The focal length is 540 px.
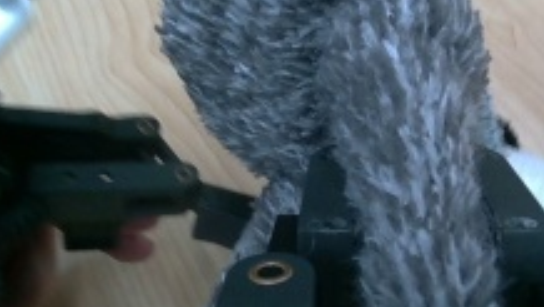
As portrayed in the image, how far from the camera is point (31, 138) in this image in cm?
17.8

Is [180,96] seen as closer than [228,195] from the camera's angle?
No

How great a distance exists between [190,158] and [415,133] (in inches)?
8.60

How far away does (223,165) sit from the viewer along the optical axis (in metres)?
0.281

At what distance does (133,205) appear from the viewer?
184 mm

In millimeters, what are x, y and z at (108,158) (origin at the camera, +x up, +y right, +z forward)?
(-2, -52, 188)

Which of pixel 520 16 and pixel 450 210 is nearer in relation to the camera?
pixel 450 210

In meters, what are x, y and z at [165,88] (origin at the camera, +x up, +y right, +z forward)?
(0.036, -0.057, 0.313)

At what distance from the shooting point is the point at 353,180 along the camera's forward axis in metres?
0.083

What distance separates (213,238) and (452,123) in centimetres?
12.6

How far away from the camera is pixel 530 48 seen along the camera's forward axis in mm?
262

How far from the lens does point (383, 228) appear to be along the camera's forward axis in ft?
0.248

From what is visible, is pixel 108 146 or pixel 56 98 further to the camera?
pixel 56 98

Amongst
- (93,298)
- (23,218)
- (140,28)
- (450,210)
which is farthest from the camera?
(140,28)

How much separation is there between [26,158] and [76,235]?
0.035 metres

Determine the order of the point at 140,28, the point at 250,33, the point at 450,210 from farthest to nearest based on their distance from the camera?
the point at 140,28, the point at 250,33, the point at 450,210

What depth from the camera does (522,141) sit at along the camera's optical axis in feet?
0.797

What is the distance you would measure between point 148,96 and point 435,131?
0.832ft

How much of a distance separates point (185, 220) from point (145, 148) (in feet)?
0.294

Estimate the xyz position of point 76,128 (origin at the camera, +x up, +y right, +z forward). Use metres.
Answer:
(0.008, -0.060, 0.181)

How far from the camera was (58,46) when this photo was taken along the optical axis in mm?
349

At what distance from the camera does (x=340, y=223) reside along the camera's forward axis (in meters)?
0.078

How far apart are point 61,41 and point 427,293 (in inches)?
12.90
